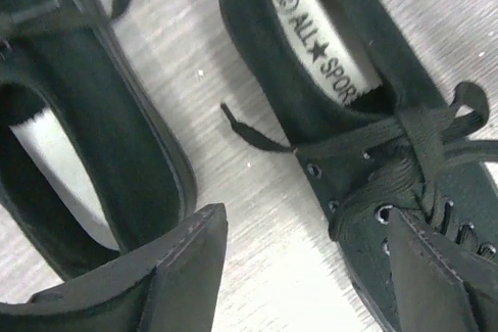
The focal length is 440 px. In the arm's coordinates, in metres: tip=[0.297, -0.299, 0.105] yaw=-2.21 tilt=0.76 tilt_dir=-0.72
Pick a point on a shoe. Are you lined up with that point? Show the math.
Shoe: at (375, 130)
Where the gripper would land if lowered straight down: (293, 175)
Gap right in the picture ≈ 0.027 m
Gap up in the picture ≈ 0.027 m
Picture right, in the arm's axes = (cos(yaw), sin(yaw)) = (cos(-2.21), sin(-2.21)) = (-0.597, -0.803)
Picture up, in the arm's axes = (-sin(yaw), cos(yaw)) = (0.803, -0.597)
Move = gap right × picture right + gap up × picture up = 0.027 × (-0.597, -0.803) + 0.027 × (0.803, -0.597) = (0.006, -0.038) m
New position = tip + move = (0.297, -0.299) + (0.006, -0.038) = (0.303, -0.337) m
Length of the move = √(0.006² + (-0.038)²) = 0.038 m
Lined up (within 0.02 m)? 0.038 ≥ 0.02, so no
